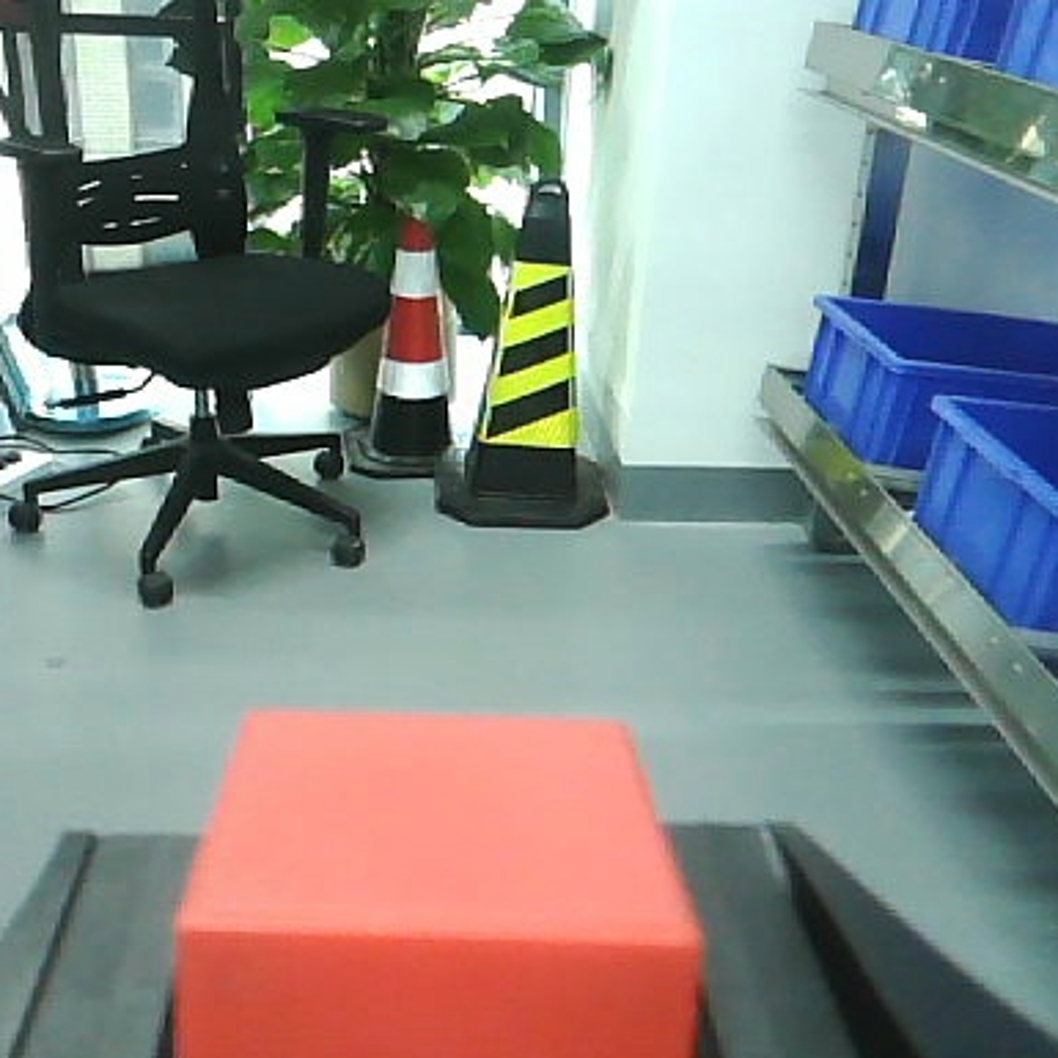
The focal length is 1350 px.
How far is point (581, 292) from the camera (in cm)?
291.2
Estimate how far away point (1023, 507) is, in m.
1.513
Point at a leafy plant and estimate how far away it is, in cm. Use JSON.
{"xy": [408, 28], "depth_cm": 268.5}
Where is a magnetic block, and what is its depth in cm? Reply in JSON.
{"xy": [441, 965], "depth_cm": 8.0}
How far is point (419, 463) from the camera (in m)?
2.789
